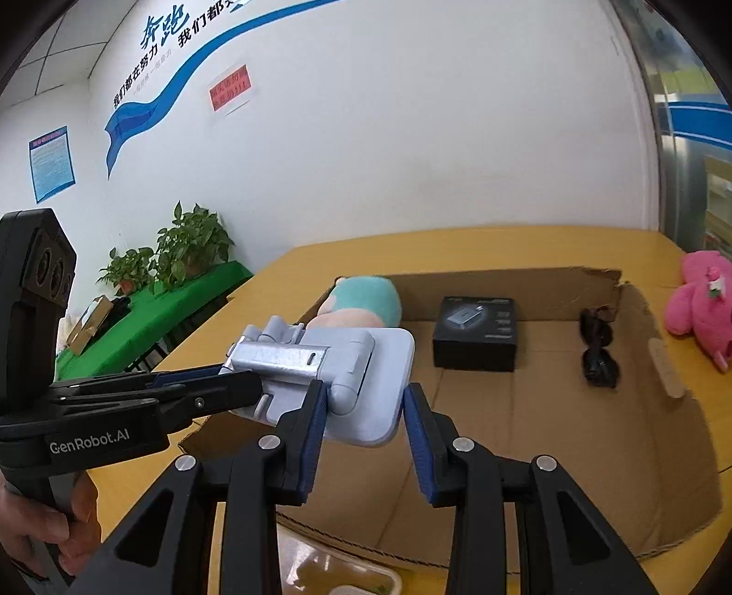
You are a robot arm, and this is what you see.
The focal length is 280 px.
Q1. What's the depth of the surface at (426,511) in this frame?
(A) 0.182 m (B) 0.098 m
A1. (A) 0.182 m

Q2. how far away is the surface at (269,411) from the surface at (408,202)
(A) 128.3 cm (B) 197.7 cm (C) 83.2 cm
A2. (C) 83.2 cm

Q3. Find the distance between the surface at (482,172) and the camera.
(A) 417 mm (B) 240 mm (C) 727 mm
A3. (C) 727 mm

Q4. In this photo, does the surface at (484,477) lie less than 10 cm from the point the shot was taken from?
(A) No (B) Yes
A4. (B) Yes

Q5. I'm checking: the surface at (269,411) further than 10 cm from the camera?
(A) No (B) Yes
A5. (B) Yes

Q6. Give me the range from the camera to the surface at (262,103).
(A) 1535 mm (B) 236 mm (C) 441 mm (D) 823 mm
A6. (D) 823 mm

